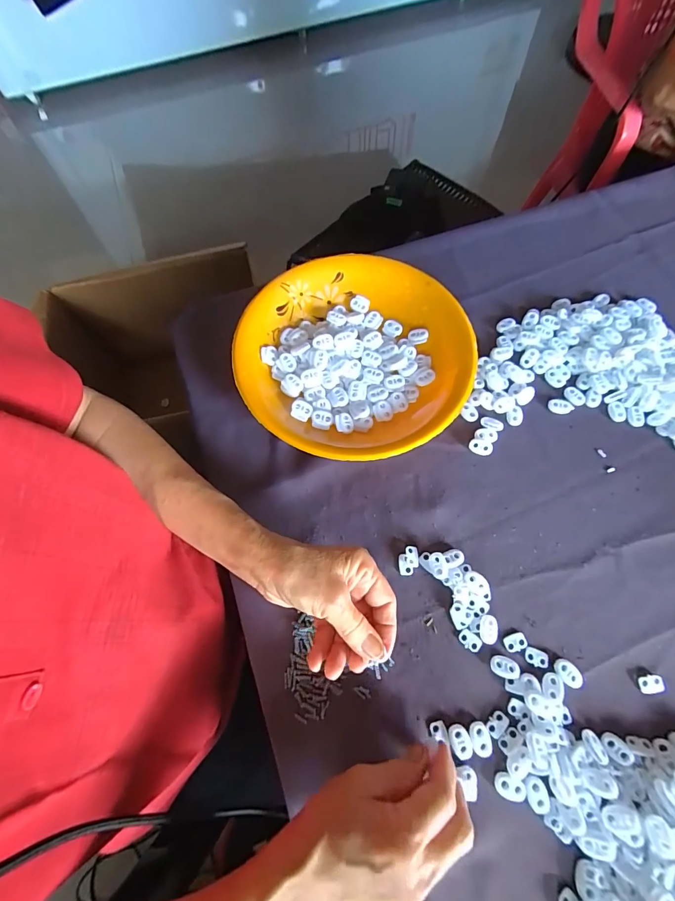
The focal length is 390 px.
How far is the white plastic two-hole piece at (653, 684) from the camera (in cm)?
31.5
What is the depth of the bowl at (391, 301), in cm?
41.2
